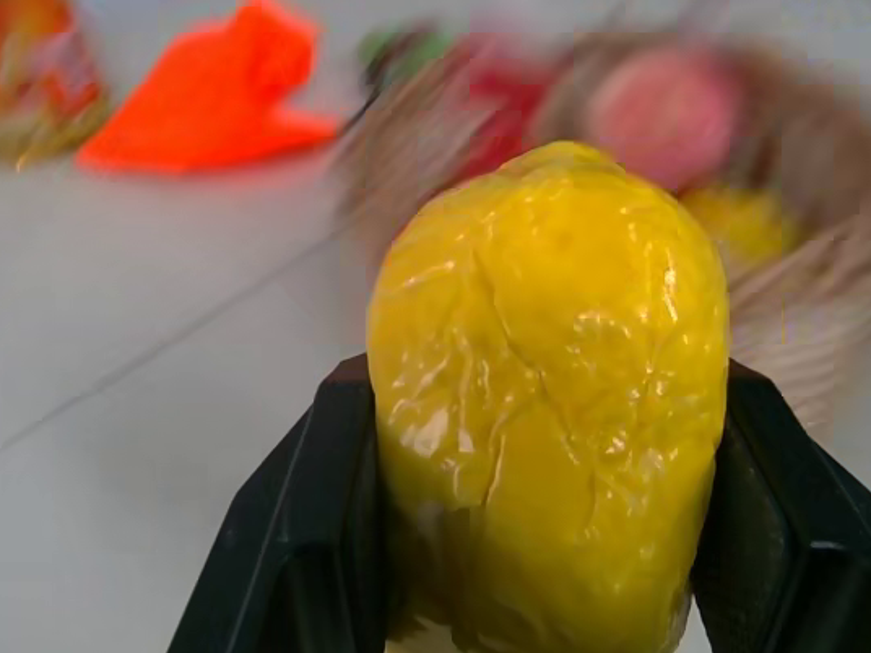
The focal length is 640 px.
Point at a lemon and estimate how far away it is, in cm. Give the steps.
Pixel: (548, 418)
Opposite edges: (377, 425), (722, 425)
Size in the image = 722 - 377 = 345 px
True size ~ 3.8 cm
Depth = focal length * true size / size in the image = 640 * 3.8 / 345 = 7.0 cm
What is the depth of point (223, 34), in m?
0.412
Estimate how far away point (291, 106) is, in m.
0.440
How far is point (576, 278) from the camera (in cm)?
6.6
